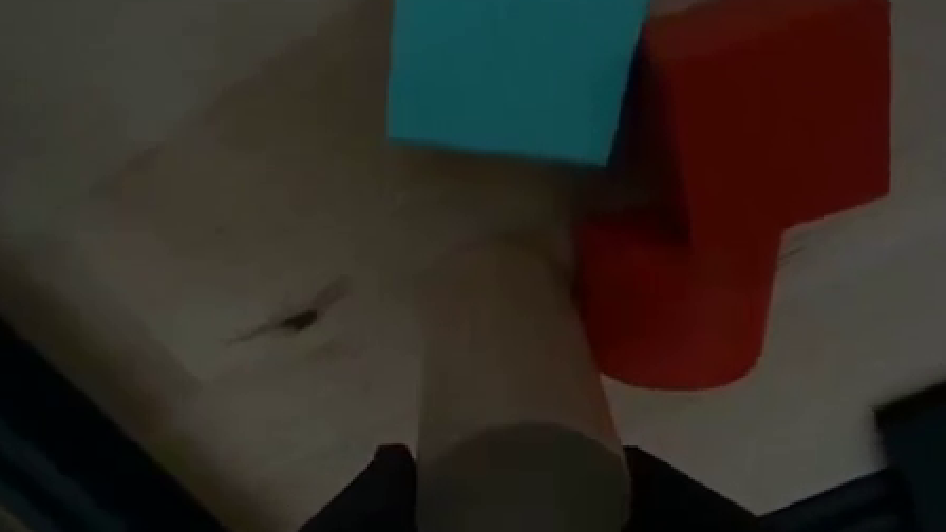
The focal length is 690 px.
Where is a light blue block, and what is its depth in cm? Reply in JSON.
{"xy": [516, 39], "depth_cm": 9.5}
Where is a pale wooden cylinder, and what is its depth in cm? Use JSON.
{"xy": [524, 482], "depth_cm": 8.9}
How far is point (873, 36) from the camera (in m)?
0.087
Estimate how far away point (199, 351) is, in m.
0.150
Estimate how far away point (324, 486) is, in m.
0.171
